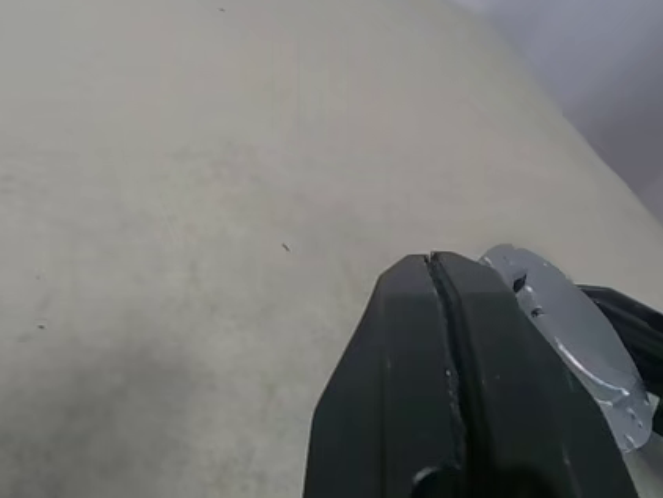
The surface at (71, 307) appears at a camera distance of 15.9 cm.
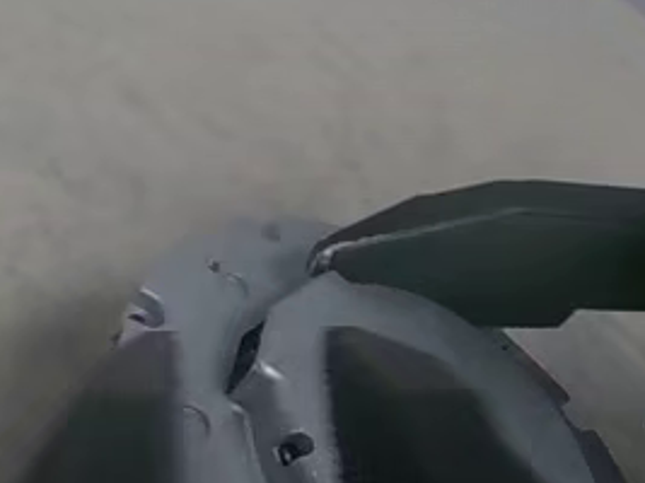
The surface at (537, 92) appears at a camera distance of 36.7 cm.
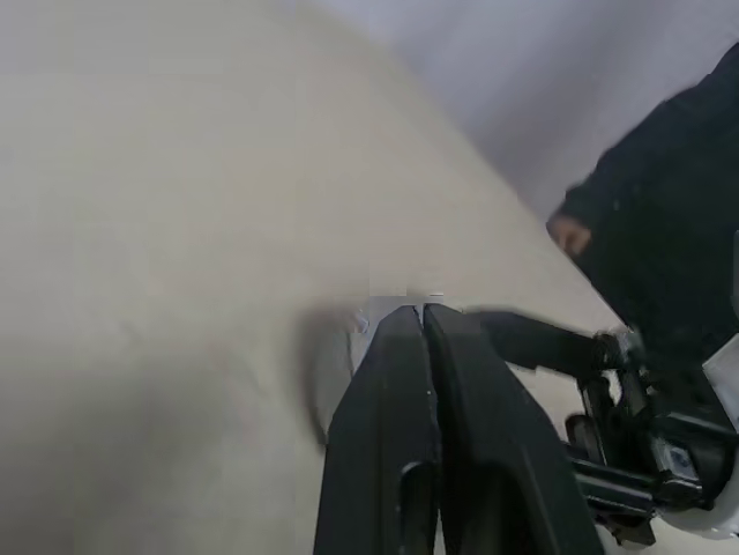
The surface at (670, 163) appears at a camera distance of 86.5 cm.
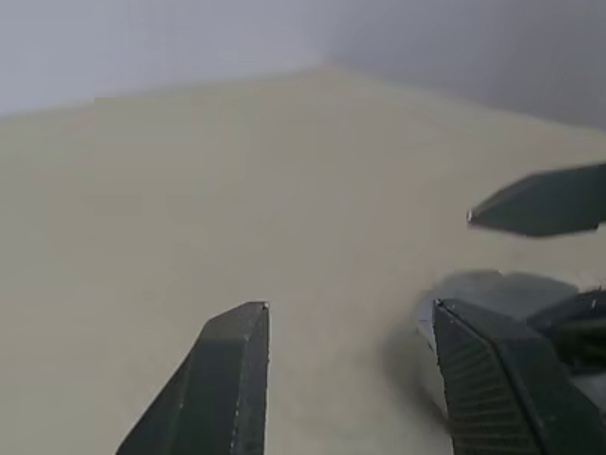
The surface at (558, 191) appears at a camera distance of 21.1 cm.
